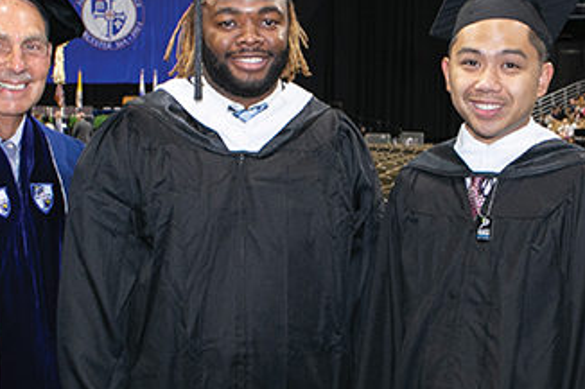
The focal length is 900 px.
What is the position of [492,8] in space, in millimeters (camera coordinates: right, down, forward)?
(420, -390, 1921)

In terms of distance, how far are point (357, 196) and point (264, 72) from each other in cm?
36

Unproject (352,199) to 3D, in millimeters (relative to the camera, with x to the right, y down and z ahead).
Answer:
(141, 13, 2126)

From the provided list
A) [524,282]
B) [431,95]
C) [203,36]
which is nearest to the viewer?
[524,282]

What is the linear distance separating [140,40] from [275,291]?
19.4 m

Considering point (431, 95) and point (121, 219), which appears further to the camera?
point (431, 95)

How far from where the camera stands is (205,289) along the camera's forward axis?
199cm

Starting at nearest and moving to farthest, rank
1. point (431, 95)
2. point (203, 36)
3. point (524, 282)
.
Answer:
point (524, 282) → point (203, 36) → point (431, 95)

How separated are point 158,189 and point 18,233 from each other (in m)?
0.36

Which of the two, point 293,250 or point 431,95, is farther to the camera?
point 431,95

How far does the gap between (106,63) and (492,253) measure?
19425 millimetres

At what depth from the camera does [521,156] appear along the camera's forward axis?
1.88 meters

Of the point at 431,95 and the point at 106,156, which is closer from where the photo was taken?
the point at 106,156

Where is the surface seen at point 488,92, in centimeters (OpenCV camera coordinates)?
(40, -21, 187)

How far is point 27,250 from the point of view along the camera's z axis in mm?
2088

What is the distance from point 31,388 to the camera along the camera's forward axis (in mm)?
2076

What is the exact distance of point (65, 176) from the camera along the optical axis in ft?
7.49

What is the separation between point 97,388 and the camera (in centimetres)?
192

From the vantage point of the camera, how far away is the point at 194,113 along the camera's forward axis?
207 cm

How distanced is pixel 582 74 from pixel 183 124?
28484 mm

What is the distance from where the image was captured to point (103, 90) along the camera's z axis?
20.8m

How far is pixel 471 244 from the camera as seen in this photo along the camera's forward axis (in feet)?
6.09

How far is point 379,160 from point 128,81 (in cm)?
899
